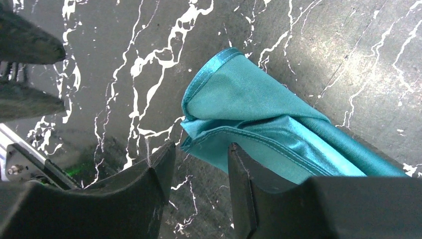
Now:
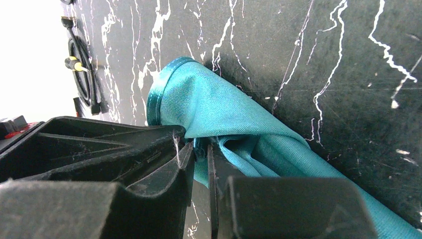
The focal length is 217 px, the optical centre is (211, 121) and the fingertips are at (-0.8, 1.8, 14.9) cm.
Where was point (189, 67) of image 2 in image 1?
[244, 59]
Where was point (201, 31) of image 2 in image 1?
[251, 34]
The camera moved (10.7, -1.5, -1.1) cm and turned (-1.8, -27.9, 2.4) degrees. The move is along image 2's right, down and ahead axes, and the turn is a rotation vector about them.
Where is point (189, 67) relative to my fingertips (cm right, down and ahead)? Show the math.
Match in image 1: (244, 59)
Lens distortion: small
Without the rotation = (244, 59) rotated by (1.8, 27.9, -2.4) degrees = (369, 32)
Parallax in x = 369 − 189 = 180 px
Pixels from centre = 369 − 211 = 158 px
Depth = (focal length × move right − pixels from centre × move ahead) ÷ parallax = (217 × 10.7 − 158 × (-1.1)) ÷ 180 = (2321.9 − (-173.8)) ÷ 180 = 2495.7 ÷ 180 = 13.9 cm
Right of the camera = (x − centre x) × depth ÷ focal length = (189 − 211) × 13.9 ÷ 217 = -1.4 cm
Down from the camera = (y − centre y) × depth ÷ focal length = (67 − 121) × 13.9 ÷ 217 = -3.5 cm
Offset = (right, down, depth) − fingertips = (-1.4, -3.5, 13.9) − (-0.8, 1.8, 14.9) = (-0.6, -5.3, -1.0) cm
Between the fingers? no
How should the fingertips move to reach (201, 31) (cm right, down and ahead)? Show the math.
Match in image 1: (251, 34)
Lens distortion: small
Without the rotation = (251, 34) rotated by (1.8, 27.9, -2.4) degrees = (379, -2)
Parallax in x = 379 − 201 = 178 px
Pixels from centre = 379 − 211 = 168 px
Depth = (focal length × move right − pixels from centre × move ahead) ÷ parallax = (217 × 10.7 − 168 × (-1.1)) ÷ 178 = (2321.9 − (-184.8)) ÷ 178 = 2506.7 ÷ 178 = 14.1 cm
Right of the camera = (x − centre x) × depth ÷ focal length = (201 − 211) × 14.1 ÷ 217 = -0.6 cm
Down from the camera = (y − centre y) × depth ÷ focal length = (31 − 121) × 14.1 ÷ 217 = -5.8 cm
Offset = (right, down, depth) − fingertips = (-0.6, -5.8, 14.1) − (-0.8, 1.8, 14.9) = (0.2, -7.6, -0.8) cm
Between the fingers? no
